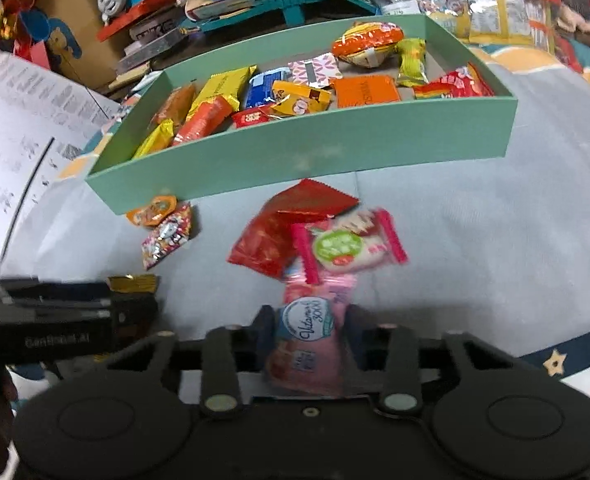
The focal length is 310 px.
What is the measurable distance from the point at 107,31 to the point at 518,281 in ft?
2.85

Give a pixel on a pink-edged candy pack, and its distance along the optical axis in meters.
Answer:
(347, 246), 0.184 meters

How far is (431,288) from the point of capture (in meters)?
0.17

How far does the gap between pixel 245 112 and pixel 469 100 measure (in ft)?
0.68

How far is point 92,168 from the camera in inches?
10.00

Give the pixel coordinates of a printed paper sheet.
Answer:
(6, 139)

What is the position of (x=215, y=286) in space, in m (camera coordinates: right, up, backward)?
(-0.055, -0.032, -0.205)

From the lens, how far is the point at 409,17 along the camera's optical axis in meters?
0.30

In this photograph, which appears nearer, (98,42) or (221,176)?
(221,176)

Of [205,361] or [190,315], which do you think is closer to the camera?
[205,361]

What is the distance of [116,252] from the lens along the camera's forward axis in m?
0.26

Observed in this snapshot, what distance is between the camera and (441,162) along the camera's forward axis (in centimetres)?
21.7

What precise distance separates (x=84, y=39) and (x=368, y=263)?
0.90m

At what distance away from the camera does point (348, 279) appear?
0.18m

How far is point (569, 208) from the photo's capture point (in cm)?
16.0

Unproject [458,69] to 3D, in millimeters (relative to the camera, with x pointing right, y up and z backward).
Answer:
(143, 151, -212)

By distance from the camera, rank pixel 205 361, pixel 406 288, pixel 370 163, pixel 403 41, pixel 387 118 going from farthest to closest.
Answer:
pixel 403 41 → pixel 370 163 → pixel 387 118 → pixel 406 288 → pixel 205 361

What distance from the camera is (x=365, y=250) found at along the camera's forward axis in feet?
0.60

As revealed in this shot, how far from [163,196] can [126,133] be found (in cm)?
12.5
